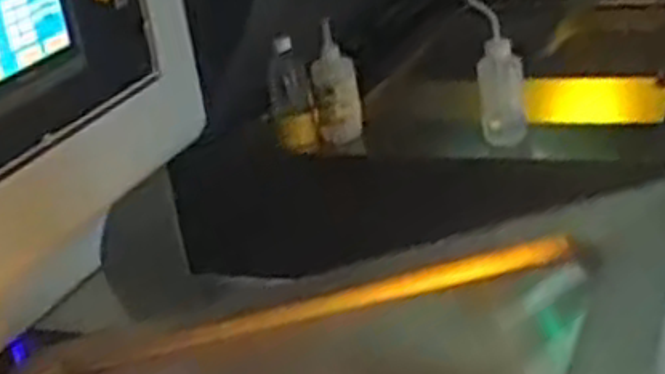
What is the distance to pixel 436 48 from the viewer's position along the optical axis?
6.485 feet

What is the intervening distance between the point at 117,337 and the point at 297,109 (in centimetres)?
64.1

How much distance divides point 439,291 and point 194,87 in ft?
1.31

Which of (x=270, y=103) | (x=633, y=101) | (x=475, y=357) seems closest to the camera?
(x=475, y=357)

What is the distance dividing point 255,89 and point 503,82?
1.634 ft

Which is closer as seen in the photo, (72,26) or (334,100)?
(72,26)

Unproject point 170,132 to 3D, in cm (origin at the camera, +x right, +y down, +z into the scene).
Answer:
(-20.0, -6.7, 135.2)

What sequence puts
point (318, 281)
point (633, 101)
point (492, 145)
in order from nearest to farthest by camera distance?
point (318, 281)
point (492, 145)
point (633, 101)

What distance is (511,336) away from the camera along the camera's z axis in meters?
1.28

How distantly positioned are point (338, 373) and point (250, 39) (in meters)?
0.75

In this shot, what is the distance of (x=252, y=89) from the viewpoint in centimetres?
206.7

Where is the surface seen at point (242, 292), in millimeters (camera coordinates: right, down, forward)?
(-126, 149, 1530)

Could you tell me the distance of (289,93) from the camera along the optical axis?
6.606ft

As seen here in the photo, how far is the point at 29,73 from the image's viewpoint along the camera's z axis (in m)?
1.09

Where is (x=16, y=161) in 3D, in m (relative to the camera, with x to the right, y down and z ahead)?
(-0.312, -0.025, 1.092)

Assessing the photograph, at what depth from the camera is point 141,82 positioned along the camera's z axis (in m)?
1.29

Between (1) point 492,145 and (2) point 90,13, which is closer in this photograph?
(2) point 90,13

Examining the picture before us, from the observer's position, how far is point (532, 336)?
4.155ft

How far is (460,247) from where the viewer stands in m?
1.31

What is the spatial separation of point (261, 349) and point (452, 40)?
0.71 metres

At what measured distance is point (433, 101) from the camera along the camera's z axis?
204.9 centimetres

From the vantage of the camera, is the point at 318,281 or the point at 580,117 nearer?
the point at 318,281

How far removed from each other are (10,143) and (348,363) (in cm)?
58.5
